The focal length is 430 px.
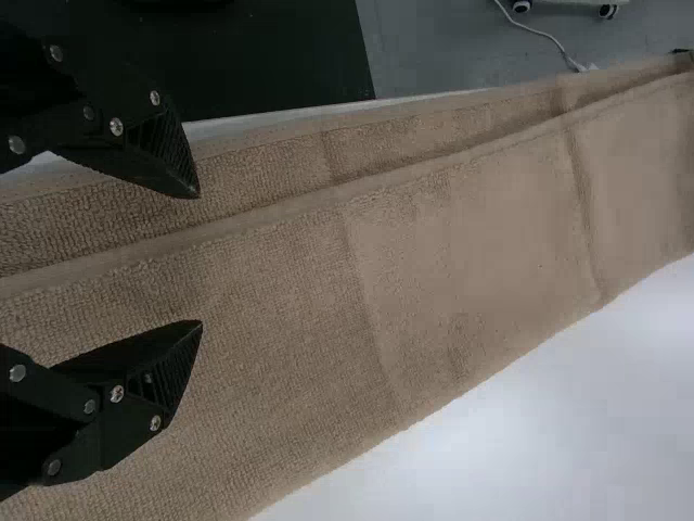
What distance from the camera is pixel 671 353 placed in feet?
1.318

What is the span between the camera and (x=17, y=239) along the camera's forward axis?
0.167 meters

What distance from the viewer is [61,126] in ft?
0.369

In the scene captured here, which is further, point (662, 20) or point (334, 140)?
point (662, 20)

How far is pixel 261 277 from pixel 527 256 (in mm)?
181

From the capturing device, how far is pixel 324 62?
28.36 inches

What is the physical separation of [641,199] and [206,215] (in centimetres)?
33.7

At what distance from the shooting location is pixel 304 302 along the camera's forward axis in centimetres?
21.9

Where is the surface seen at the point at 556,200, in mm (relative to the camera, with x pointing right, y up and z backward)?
(144, 41, -299)

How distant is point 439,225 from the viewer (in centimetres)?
25.4

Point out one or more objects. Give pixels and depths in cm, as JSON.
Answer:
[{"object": "towel", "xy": [435, 271], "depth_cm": 25.3}]

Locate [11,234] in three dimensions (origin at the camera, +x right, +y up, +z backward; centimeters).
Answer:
(-13.4, 0.9, -16.7)

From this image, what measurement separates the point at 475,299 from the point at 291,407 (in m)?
0.130

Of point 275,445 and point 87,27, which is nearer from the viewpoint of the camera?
point 275,445

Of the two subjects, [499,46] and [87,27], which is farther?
[499,46]

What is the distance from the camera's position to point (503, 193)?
0.277m

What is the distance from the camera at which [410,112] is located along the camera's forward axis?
0.250 m

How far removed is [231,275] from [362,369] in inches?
3.46
